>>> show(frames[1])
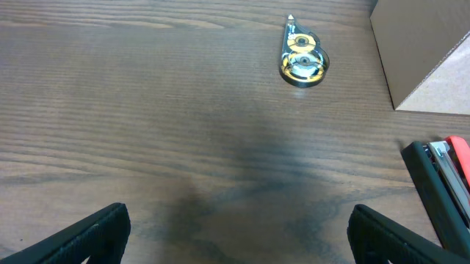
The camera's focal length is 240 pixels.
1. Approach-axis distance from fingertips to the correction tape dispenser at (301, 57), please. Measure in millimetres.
roughly 170 mm
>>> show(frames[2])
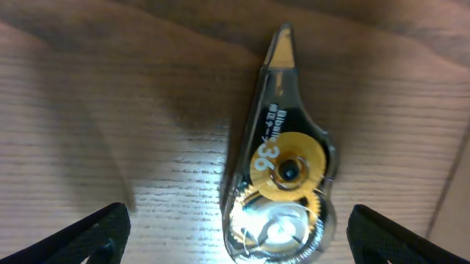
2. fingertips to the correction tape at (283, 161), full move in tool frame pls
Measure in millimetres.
right 17 mm, then up 26 mm, then forward 0 mm
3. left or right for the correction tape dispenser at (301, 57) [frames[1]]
right
